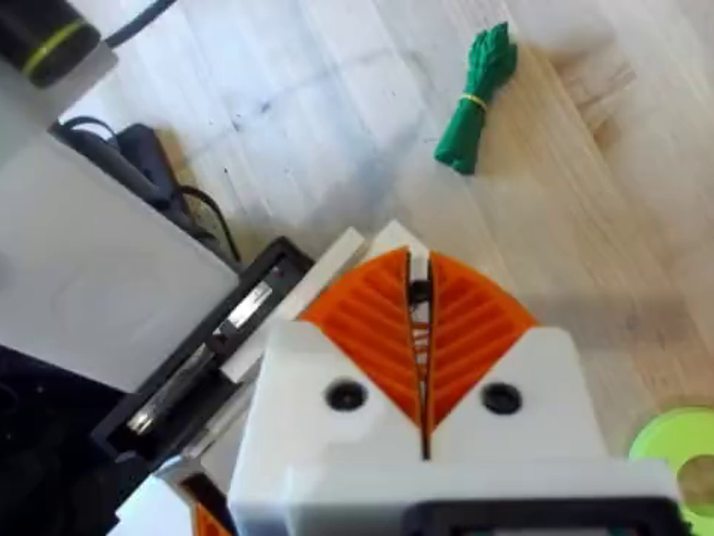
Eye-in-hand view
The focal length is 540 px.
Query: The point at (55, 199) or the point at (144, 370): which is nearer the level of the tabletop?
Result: the point at (144, 370)
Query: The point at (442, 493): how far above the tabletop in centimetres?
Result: ~31.0 cm
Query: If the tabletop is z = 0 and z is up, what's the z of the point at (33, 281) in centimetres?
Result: ~24.8 cm
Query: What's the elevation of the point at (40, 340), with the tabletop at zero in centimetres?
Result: ~23.9 cm
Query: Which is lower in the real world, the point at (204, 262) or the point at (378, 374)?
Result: the point at (204, 262)
